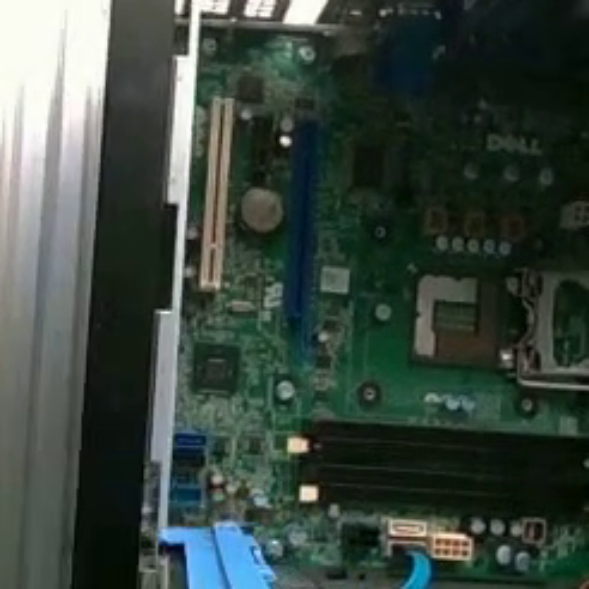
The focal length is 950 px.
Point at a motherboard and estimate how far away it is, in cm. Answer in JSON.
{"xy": [424, 314], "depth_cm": 43.5}
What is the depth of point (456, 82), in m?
0.438
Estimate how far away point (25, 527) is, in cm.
44.4
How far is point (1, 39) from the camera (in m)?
0.446
